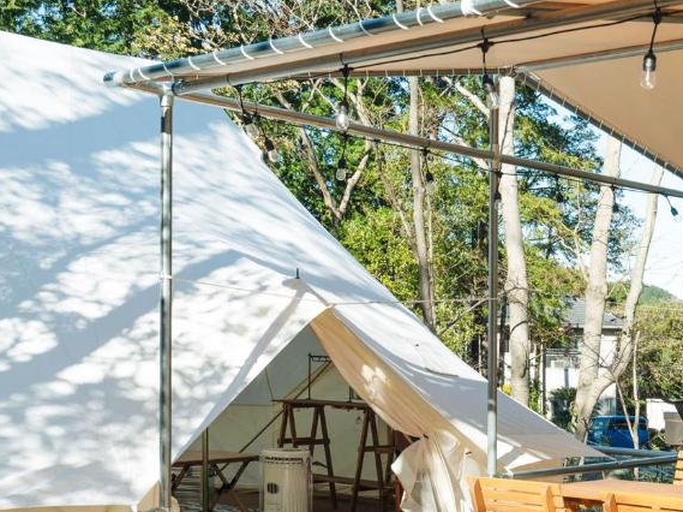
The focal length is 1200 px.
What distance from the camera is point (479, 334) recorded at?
1694cm

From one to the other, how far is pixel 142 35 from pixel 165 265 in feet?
40.8

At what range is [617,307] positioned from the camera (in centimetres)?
1961

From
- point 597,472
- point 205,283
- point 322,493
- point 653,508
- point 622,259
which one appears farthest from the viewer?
point 622,259

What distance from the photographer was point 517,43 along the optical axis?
17.2 feet

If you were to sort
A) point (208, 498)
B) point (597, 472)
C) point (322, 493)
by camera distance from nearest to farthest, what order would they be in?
point (597, 472)
point (208, 498)
point (322, 493)

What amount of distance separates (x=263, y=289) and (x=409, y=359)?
1.10m

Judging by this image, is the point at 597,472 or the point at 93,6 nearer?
the point at 597,472

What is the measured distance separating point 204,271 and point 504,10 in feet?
8.10

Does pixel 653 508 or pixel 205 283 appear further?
pixel 205 283

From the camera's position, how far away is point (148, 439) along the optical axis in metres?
5.25

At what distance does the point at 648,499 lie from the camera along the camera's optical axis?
156 inches

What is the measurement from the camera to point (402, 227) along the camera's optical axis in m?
16.4

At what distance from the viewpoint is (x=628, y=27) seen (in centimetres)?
499

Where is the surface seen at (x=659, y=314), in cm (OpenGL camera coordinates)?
(473, -87, -1803)

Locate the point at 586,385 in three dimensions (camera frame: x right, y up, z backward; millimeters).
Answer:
(2341, -1238, -11531)

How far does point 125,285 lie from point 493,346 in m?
1.95

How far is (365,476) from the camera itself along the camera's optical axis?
991cm

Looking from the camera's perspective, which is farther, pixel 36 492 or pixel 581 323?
pixel 581 323

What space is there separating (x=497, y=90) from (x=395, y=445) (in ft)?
13.6

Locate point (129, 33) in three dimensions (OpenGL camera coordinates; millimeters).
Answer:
(-3651, 3812, -20789)

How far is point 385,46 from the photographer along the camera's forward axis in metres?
4.64

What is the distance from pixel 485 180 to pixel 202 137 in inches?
424
